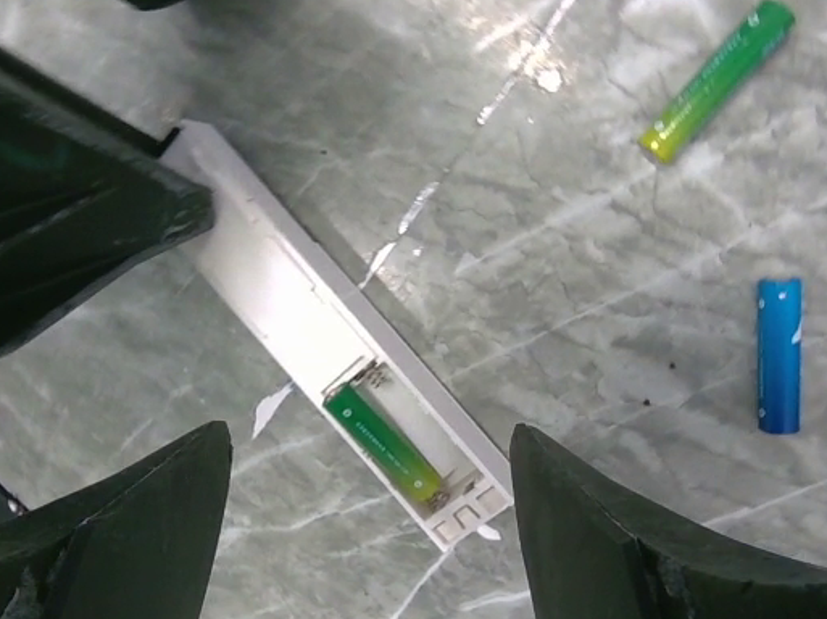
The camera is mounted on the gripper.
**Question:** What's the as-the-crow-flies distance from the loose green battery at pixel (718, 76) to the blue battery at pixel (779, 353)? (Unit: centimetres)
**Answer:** 7.4 centimetres

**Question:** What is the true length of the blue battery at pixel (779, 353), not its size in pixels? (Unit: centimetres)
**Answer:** 4.3 centimetres

